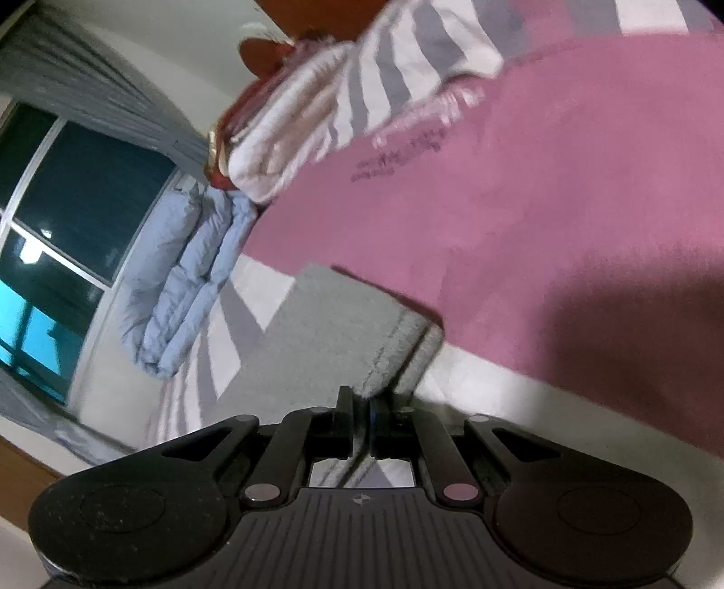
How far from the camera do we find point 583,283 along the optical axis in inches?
3.83

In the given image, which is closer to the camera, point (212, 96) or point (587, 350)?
point (587, 350)

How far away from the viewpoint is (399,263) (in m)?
0.198

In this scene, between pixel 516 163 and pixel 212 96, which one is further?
pixel 212 96

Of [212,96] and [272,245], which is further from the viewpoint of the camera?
[212,96]

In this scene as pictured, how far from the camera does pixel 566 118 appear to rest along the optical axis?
135mm

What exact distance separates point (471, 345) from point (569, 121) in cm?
13.3

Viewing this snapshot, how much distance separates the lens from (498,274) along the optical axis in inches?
5.22

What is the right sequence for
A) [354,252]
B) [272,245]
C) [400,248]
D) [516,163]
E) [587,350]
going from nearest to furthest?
[587,350]
[516,163]
[400,248]
[354,252]
[272,245]

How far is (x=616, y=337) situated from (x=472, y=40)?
32.9 cm

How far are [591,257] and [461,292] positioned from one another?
0.199 ft

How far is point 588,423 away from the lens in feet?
0.247

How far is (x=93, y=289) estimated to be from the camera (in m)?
1.371

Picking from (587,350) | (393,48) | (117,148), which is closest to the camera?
(587,350)

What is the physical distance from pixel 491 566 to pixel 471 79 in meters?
0.357

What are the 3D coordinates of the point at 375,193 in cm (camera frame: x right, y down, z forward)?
(1.2, -10.7, 28.8)

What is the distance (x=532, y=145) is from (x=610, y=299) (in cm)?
10.9

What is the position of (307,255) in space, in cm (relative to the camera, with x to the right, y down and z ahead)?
(-5.7, -6.1, 34.2)

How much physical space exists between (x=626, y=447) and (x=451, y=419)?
6.4cm

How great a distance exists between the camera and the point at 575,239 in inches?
4.23

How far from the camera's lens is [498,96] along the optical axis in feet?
0.658

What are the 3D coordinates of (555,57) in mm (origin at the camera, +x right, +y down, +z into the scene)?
(139, -185, 160)

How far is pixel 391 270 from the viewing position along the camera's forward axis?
201 mm
